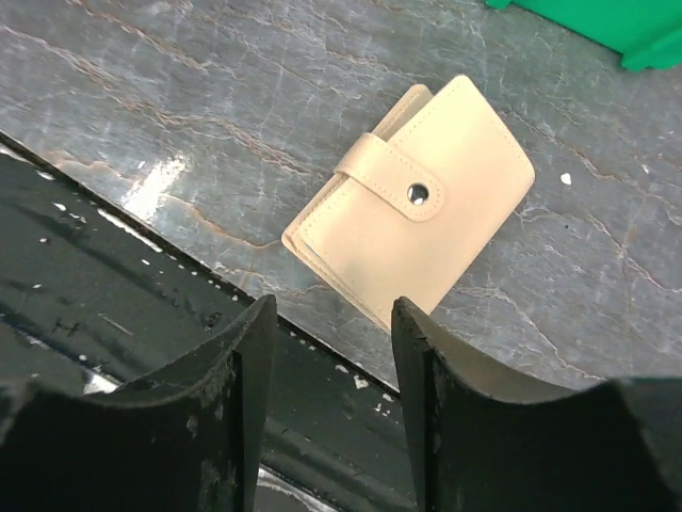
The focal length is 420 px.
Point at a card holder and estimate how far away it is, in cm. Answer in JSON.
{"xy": [416, 200], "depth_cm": 18.7}
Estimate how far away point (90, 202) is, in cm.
18.3
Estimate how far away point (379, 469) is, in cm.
21.1
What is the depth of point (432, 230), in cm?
19.3
